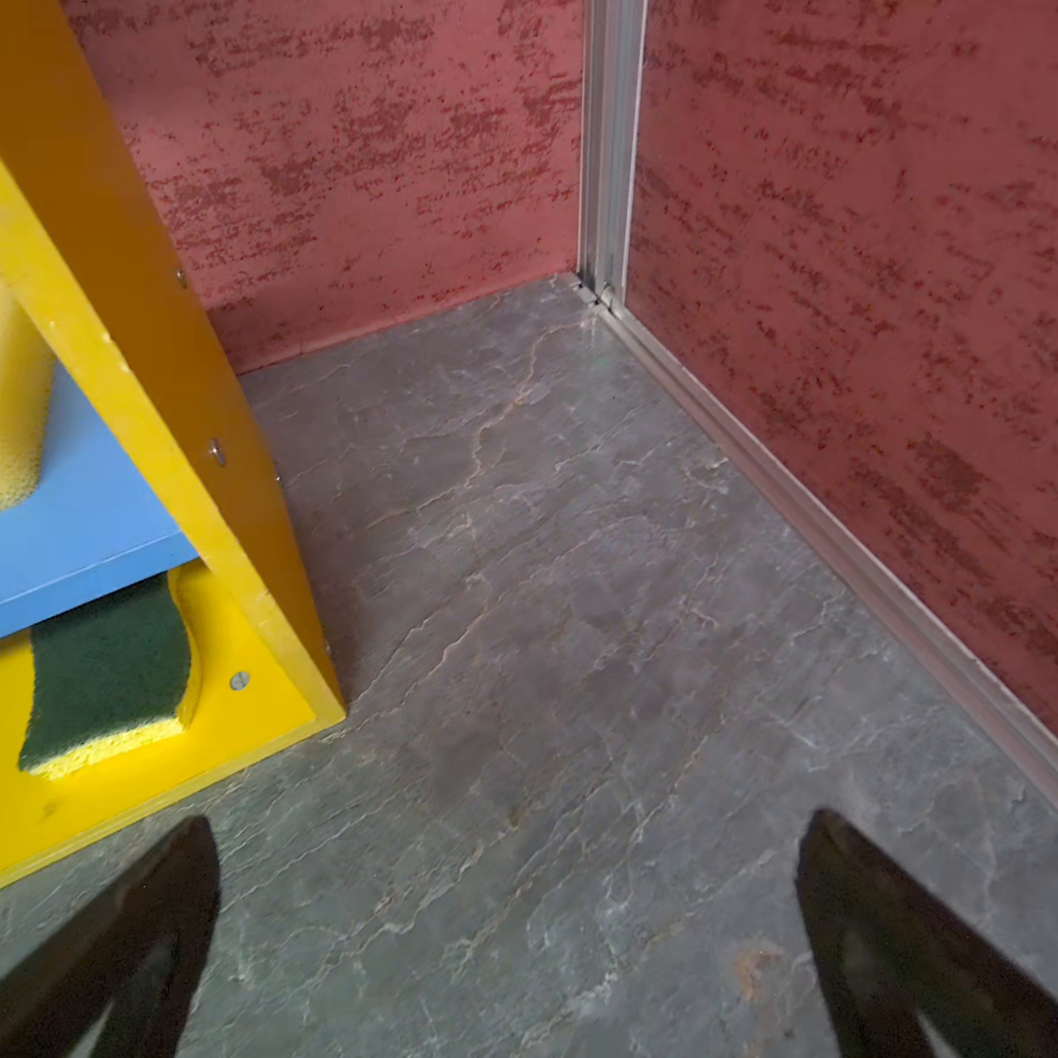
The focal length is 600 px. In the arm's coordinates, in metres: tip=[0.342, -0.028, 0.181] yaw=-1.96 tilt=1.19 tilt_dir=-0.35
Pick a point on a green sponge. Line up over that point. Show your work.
Green sponge: pixel (112, 655)
Spot straight below the gripper: (542, 981)
Gap right in the picture ≈ -0.193 m
Gap up in the picture ≈ 0.117 m
Picture right, in the arm's axes = (cos(yaw), sin(yaw)) = (cos(-1.96), sin(-1.96)) = (-0.379, -0.925)
Picture up, in the arm's axes = (-sin(yaw), cos(yaw)) = (0.925, -0.379)
Move = gap right × picture right + gap up × picture up = -0.193 × (-0.379, -0.925) + 0.117 × (0.925, -0.379) = (0.181, 0.134) m
Target = tip + move = (0.342, -0.028) + (0.181, 0.134) = (0.523, 0.106) m
Length of the move = √(0.181² + 0.134²) = 0.225 m
Already lined up (within 0.02 m)? 0.225 ≥ 0.02, so no
